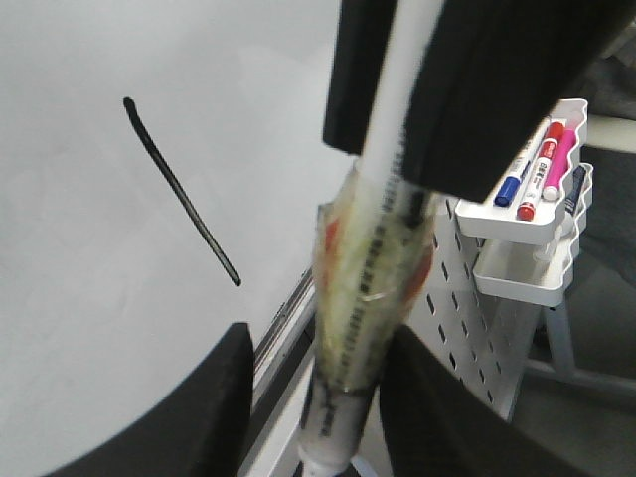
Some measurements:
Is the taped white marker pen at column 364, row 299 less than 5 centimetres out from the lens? Nope.
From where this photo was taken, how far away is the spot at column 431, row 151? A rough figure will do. 8 centimetres.
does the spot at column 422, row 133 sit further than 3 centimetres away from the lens Yep.
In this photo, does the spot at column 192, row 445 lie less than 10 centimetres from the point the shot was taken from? Yep.
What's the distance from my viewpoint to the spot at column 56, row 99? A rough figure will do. 17 centimetres.
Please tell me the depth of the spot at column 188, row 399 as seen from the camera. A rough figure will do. 8 centimetres.
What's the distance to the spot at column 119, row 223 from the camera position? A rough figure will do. 19 centimetres.
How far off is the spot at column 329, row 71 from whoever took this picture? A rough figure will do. 29 centimetres.
